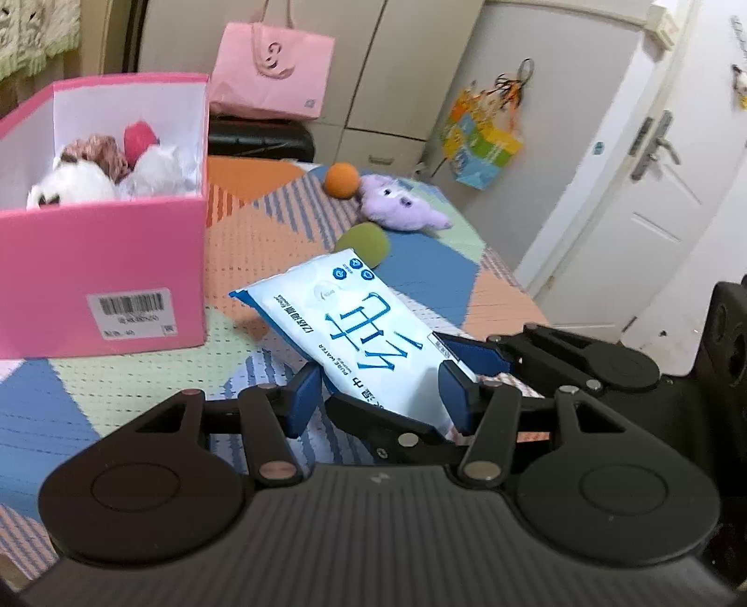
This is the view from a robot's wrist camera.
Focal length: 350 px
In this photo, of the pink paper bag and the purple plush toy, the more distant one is the pink paper bag.
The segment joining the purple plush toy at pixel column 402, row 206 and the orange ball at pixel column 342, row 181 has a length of 7.8 cm.
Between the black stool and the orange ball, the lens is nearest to the orange ball.
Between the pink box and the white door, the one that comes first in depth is the pink box.
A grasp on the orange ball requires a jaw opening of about 4.1 cm.
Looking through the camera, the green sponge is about 29.7 cm away.
